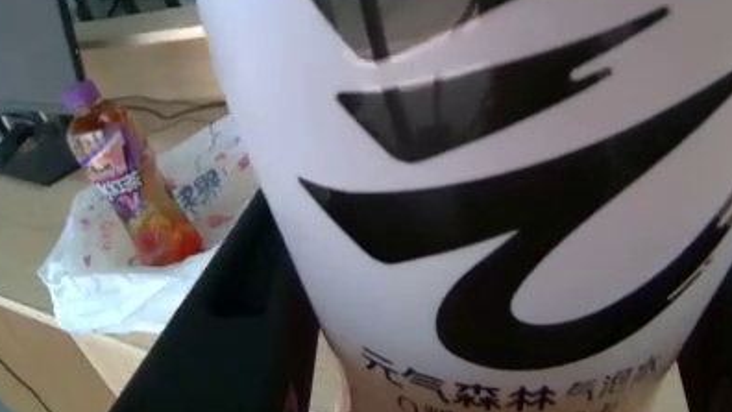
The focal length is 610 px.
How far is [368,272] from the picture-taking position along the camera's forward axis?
0.075 m

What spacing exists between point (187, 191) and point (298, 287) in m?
0.611

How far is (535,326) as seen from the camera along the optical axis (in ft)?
0.236

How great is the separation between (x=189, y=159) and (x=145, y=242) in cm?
9.9

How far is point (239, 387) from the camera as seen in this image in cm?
7.7

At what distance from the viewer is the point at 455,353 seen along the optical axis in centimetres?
7.8

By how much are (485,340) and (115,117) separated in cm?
58.3

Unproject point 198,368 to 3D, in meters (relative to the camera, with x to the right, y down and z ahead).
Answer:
(-0.020, 0.020, 0.079)

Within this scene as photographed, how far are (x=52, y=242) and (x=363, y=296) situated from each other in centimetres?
81.4

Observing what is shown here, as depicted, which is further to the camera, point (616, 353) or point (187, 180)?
point (187, 180)

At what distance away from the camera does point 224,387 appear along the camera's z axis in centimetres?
7.7

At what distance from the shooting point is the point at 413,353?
81 millimetres

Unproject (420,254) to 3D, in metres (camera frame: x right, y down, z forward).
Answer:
(0.006, 0.005, 0.069)

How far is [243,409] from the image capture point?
7.4 centimetres

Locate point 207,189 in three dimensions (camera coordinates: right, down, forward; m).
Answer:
(-0.167, -0.019, 0.672)

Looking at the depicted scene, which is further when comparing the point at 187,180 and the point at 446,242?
the point at 187,180

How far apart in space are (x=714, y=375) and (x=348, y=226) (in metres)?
0.057

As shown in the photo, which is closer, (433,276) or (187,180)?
(433,276)

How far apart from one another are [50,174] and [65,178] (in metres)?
0.024

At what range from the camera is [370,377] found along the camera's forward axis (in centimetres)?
9.1

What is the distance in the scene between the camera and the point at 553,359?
7.6cm
